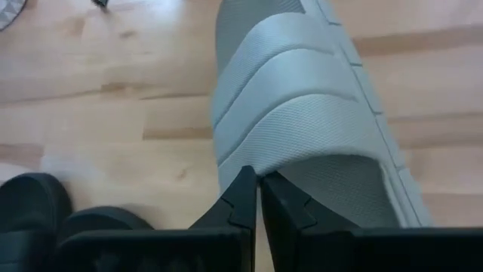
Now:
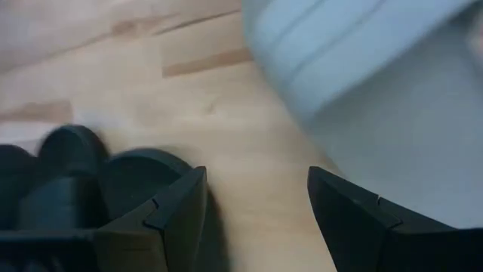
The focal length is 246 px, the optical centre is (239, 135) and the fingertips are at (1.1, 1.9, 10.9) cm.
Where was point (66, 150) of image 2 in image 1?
[25, 199]
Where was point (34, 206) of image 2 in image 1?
out of view
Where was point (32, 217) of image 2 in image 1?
out of view
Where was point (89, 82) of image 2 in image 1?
[67, 131]
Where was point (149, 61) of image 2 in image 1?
[131, 122]
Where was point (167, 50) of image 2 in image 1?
[152, 115]
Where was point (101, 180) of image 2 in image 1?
[59, 237]
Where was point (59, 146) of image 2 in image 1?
[17, 193]
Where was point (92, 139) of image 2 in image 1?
[57, 189]
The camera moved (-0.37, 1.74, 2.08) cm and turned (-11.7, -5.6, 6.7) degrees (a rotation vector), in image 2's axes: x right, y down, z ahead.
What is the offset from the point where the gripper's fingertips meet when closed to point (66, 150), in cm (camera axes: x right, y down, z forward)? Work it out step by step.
In image 1: (25, 199)
Lens distortion: small
Corrected for the turn = (25, 199) rotated by (11.7, 5.6, -6.7) degrees = (76, 165)
Parallax in y = 165 − 150 = 15 px
Pixels from centre = 165 − 135 = 30 px
Depth = (focal length × move down − pixels from centre × move ahead) / parallax = (246 × 1.74 − 30 × 2.08) / 15 = (428.04 − 62.4) / 15 = 365.64 / 15 = 24.4 cm
Right of the camera ≈ -17.5 cm
Down from the camera ≈ 1.5 cm
Offset = (right, down, depth) − fingertips = (-17.5, 1.5, 24.4) − (1.1, 1.9, 10.9) = (-18.6, -0.4, 13.5) cm
Would the fingertips close on that exact spot? no
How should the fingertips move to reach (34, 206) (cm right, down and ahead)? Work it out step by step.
In image 1: out of view, so can't triangulate
Depth ≈ 22.5 cm
Right of the camera ≈ -19.1 cm
Down from the camera ≈ 6.6 cm
Offset = (right, down, depth) − fingertips = (-19.1, 6.6, 22.5) − (1.1, 1.9, 10.9) = (-20.2, 4.7, 11.6) cm
Would the fingertips close on that exact spot? no
